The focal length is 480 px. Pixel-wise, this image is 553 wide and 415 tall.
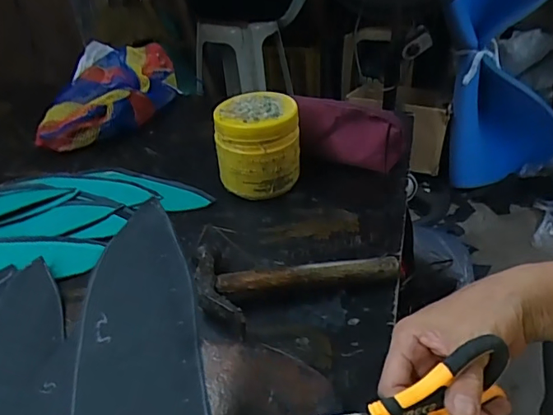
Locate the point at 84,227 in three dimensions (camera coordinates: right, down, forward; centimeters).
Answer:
(-21.3, 2.2, 53.1)

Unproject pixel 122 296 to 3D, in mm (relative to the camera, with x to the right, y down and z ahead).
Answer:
(-89, 52, 277)

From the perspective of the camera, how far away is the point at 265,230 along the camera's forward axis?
523 millimetres

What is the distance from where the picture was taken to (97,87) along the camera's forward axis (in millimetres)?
740

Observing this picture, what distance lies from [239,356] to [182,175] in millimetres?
302

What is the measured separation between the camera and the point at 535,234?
1.487 m

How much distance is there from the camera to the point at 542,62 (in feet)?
5.160

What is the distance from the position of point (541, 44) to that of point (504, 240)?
0.648 meters

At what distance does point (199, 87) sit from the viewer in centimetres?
243.0

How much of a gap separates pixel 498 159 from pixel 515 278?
1.416 meters

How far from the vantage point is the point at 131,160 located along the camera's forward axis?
0.661 m

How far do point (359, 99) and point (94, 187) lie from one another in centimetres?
129.4

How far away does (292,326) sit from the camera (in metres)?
0.421

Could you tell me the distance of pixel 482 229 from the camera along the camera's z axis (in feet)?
5.077

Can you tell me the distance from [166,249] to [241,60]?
172.2cm

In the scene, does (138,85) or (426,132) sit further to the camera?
(426,132)

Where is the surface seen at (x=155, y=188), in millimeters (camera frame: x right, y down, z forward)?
(-148, -23, 590)

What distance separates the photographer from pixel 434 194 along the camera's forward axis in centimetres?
161.7

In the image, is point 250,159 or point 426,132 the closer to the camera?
point 250,159

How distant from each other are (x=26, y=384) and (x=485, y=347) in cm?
34.1

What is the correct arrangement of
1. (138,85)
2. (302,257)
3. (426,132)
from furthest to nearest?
(426,132) → (138,85) → (302,257)

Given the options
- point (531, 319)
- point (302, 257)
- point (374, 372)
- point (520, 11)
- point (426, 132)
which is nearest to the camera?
point (531, 319)

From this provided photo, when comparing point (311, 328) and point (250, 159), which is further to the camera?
point (250, 159)
